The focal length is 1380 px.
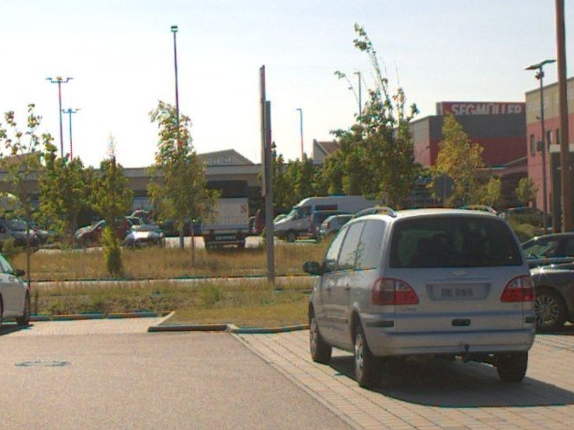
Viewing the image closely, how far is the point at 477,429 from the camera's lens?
1092 cm

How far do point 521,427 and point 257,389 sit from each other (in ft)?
11.9

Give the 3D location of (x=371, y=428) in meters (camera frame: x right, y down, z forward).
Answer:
(0.67, 1.64, 11.11)

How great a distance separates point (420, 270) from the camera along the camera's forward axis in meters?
13.5

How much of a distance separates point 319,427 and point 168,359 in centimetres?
629

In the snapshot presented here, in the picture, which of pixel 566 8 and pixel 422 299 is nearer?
pixel 422 299

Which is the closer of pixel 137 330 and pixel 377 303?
pixel 377 303

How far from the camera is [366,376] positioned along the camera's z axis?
13.9m

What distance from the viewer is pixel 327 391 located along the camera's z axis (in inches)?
542

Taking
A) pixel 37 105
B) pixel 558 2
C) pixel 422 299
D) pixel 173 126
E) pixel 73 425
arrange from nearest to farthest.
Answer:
pixel 73 425, pixel 422 299, pixel 558 2, pixel 37 105, pixel 173 126

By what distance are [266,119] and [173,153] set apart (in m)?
21.3

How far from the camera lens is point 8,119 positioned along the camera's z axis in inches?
1270

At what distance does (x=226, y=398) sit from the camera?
13.0 meters

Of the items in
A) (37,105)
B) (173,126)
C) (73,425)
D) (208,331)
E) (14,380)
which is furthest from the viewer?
(173,126)

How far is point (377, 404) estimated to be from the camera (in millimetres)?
12634

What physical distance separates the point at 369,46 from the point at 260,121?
7.18 metres

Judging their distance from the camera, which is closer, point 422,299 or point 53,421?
point 53,421

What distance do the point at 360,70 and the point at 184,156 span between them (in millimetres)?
28505

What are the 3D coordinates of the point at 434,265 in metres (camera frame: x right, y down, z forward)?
(1.45, 0.47, 13.62)

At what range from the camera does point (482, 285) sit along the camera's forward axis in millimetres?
13485

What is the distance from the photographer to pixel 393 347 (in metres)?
13.4

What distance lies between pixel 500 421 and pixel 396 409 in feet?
3.94

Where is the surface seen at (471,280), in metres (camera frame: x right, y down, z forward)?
(1.80, 0.61, 13.57)
